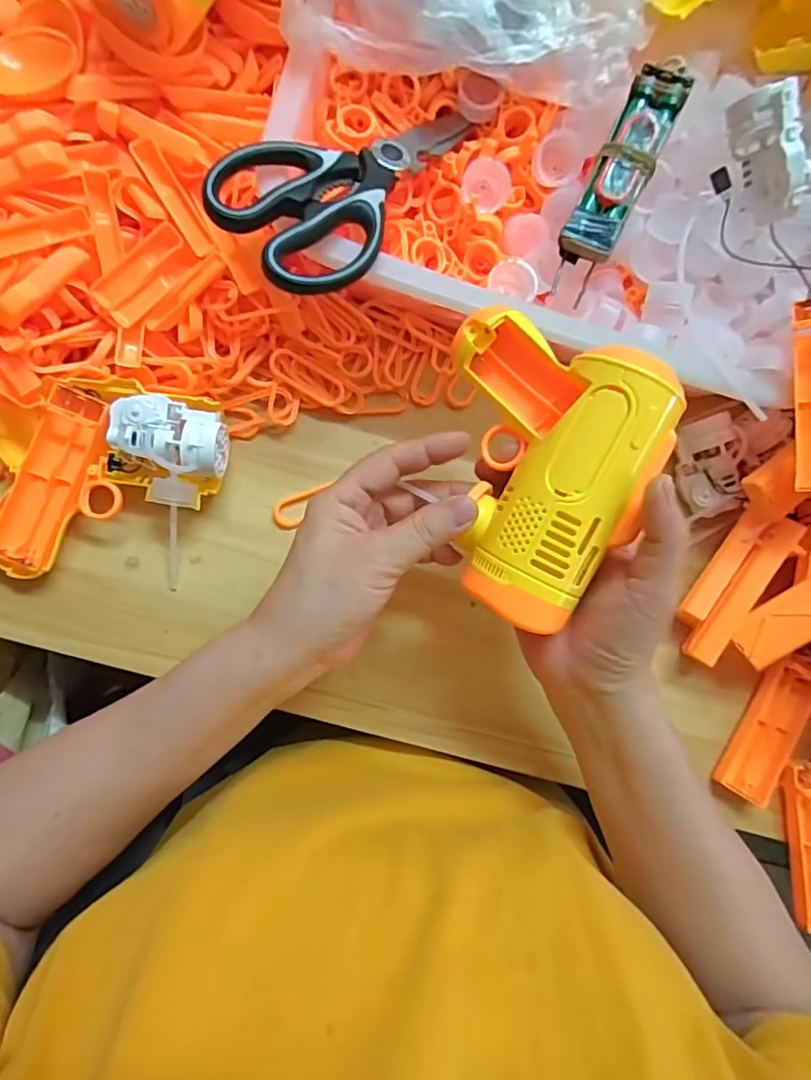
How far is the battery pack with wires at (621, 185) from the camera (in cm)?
32.2
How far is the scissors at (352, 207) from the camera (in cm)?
30.6
